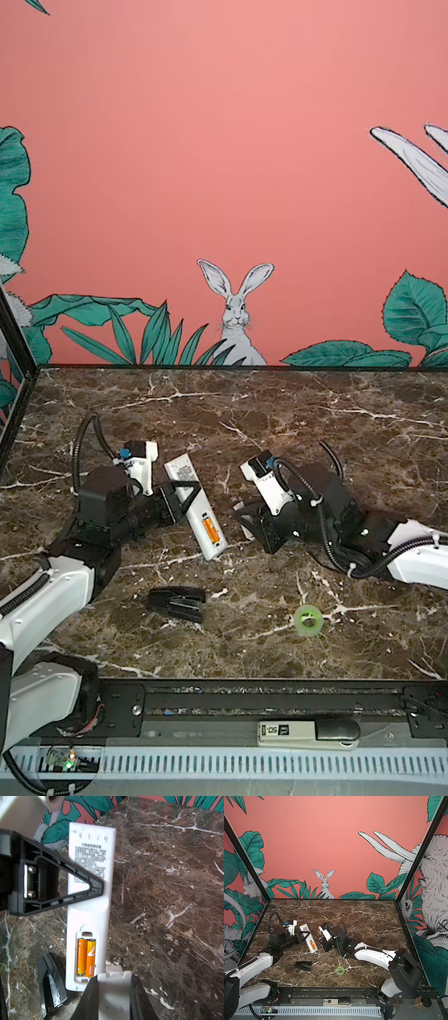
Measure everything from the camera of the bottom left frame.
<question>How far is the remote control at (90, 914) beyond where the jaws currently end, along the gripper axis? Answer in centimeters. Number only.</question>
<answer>6.4</answer>
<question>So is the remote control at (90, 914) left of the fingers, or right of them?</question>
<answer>left</answer>
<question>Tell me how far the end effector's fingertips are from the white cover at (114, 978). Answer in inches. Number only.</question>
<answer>0.4</answer>
